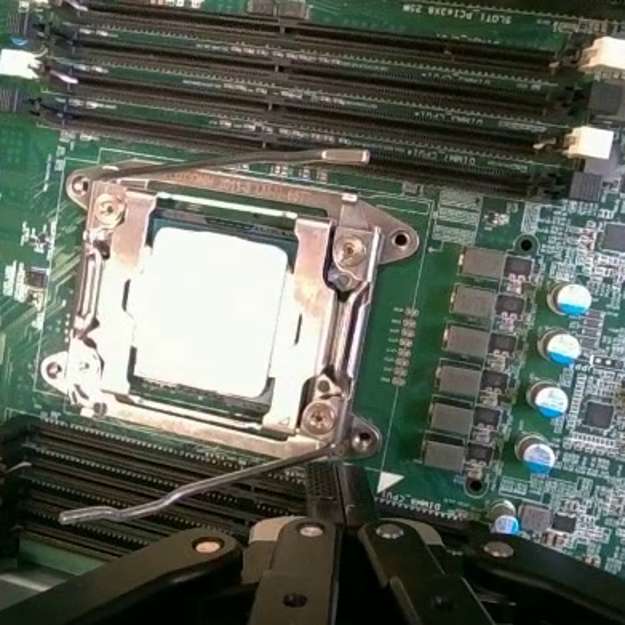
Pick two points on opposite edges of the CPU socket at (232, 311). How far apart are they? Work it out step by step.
Physical size ≈ 8.2 cm
Endpoints: (79, 284), (362, 334)
Apparent size = √((362 - 79)² + (334 - 284)²) = 287 px
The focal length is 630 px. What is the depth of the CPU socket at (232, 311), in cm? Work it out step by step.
Distance from the camera = focal length × physical size / apparent size = 630 × 8.2 / 287 = 18.0 cm
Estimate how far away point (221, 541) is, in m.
0.101
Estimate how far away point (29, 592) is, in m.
0.187
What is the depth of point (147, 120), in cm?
17.8
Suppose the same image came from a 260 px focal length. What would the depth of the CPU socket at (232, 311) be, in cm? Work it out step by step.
Distance from the camera = focal length × physical size / apparent size = 260 × 8.2 / 287 = 7.4 cm
